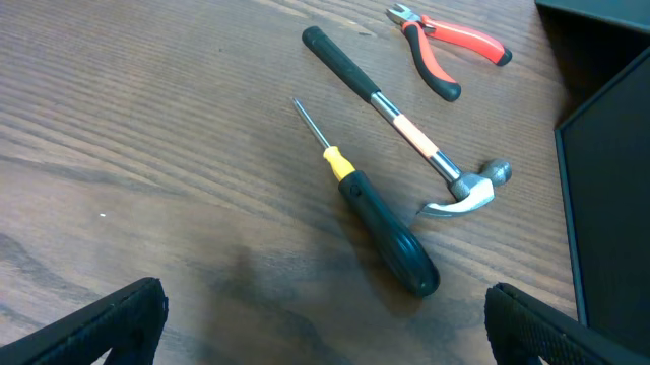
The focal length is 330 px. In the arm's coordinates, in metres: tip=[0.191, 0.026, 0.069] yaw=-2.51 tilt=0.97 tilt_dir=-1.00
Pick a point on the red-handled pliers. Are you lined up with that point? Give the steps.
Red-handled pliers: pixel (418, 25)
Spot straight below the gripper: (309, 327)
Offset right in the picture ≈ 0.081 m
Offset up in the picture ≈ 0.228 m
Picture right, in the arm's axes = (cos(yaw), sin(yaw)) = (cos(-2.51), sin(-2.51)) = (-0.807, -0.590)
Picture up, in the arm's axes = (-sin(yaw), cos(yaw)) = (0.590, -0.807)
Move = offset right * picture right + offset up * picture up = 0.081 * (-0.807, -0.590) + 0.228 * (0.590, -0.807) = (0.069, -0.232) m
New position = tip + move = (0.191, 0.026) + (0.069, -0.232) = (0.260, -0.206) m
Distance to move = sqrt(0.069^2 + (-0.232)^2) = 0.242 m
Lined up (within 0.02 m)? 0.242 >= 0.02, so no
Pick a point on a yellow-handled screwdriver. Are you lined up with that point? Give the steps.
Yellow-handled screwdriver: pixel (402, 252)
Spot straight below the gripper: (309, 327)
Offset right in the picture ≈ 0.046 m
Offset up in the picture ≈ 0.034 m
Picture right, in the arm's axes = (cos(yaw), sin(yaw)) = (cos(-2.51), sin(-2.51)) = (-0.807, -0.590)
Picture up, in the arm's axes = (-sin(yaw), cos(yaw)) = (0.590, -0.807)
Move = offset right * picture right + offset up * picture up = 0.046 * (-0.807, -0.590) + 0.034 * (0.590, -0.807) = (-0.017, -0.055) m
New position = tip + move = (0.191, 0.026) + (-0.017, -0.055) = (0.174, -0.029) m
Distance to move = sqrt((-0.017)^2 + (-0.055)^2) = 0.058 m
Lined up (within 0.02 m)? 0.058 >= 0.02, so no
